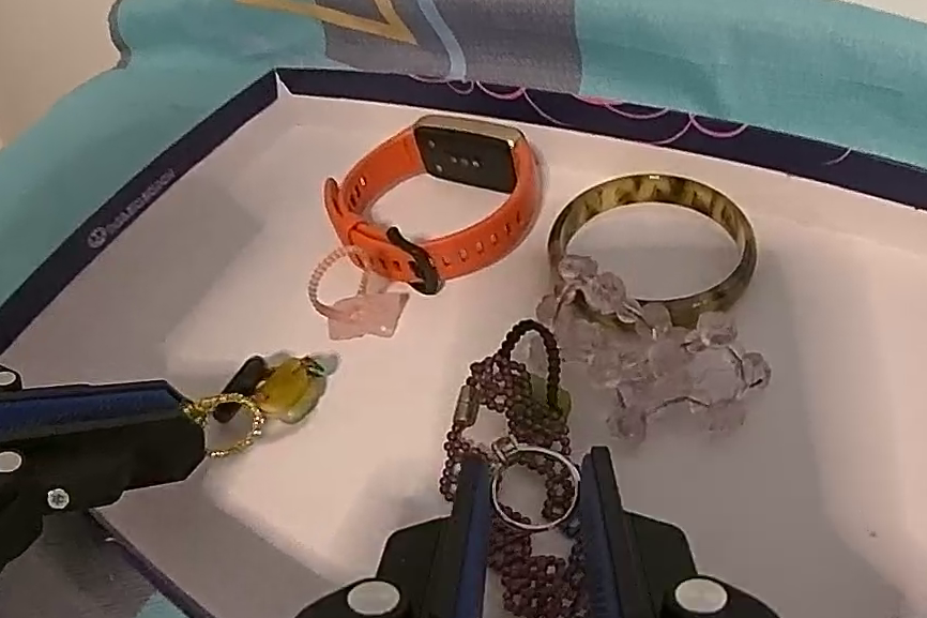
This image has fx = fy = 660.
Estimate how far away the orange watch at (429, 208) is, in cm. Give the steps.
True size ~ 6.6 cm
Opposite edges: (354, 258), (529, 144)
Size in pixels = sqrt((529 - 354)**2 + (258 - 144)**2) = 209 px
Depth = focal length * true size / size in pixels = 660 * 6.6 / 209 = 20.8 cm
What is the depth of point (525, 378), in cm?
15.7
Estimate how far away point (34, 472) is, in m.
0.104
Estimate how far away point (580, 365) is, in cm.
15.8
